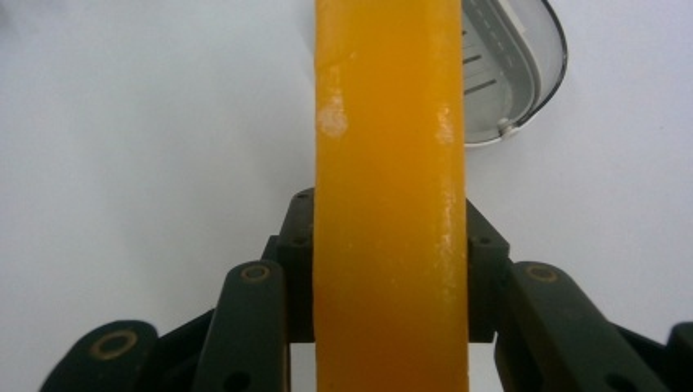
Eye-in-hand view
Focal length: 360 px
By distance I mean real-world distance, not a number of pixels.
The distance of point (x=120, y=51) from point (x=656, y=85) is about 34.1 centimetres.
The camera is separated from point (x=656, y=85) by 22.4 centimetres.
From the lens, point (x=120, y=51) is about 22.3 centimetres away.
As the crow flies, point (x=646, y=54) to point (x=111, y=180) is 34.4 centimetres.
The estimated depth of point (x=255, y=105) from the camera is 21.9 centimetres.
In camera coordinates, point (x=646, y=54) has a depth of 22.7 centimetres.
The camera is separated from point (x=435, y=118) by 7.0 centimetres.
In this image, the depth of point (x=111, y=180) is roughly 21.3 centimetres.
